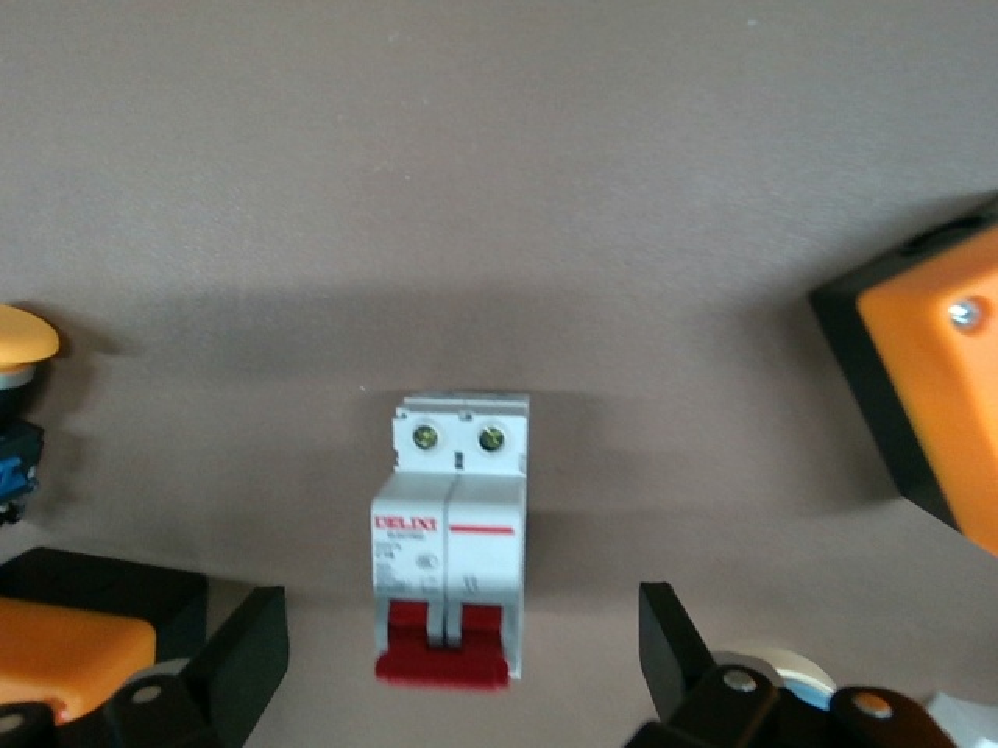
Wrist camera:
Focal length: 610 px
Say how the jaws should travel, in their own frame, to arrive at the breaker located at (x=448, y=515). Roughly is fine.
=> 0 cm to the left / 3 cm up / 2 cm back
